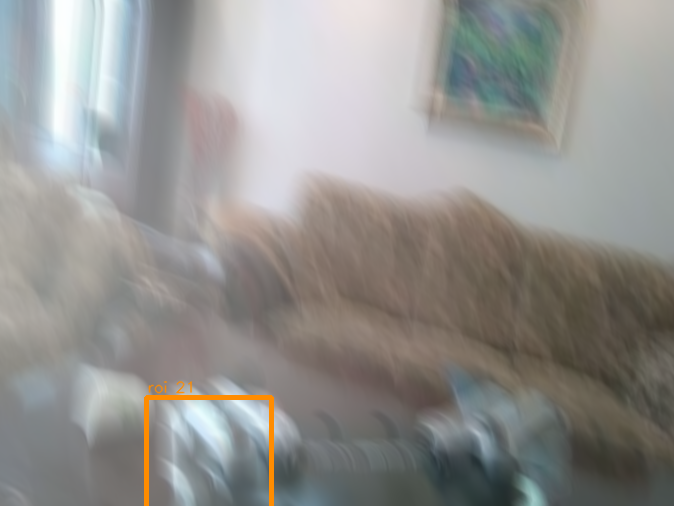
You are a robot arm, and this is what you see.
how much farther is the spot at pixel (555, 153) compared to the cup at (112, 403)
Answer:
About 1.60 metres.
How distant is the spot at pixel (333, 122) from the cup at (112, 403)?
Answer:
About 2.12 metres.
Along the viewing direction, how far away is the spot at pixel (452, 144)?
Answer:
About 2.39 metres.
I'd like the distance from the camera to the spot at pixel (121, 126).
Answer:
About 2.52 metres.
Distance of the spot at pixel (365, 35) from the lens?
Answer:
About 2.49 metres.
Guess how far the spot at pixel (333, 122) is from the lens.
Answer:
About 2.57 metres.
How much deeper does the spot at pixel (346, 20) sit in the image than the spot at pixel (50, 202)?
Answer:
About 1.19 metres.
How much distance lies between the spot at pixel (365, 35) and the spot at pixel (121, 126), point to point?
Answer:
About 1.66 metres.
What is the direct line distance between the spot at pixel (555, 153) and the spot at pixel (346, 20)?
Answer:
About 1.43 metres.
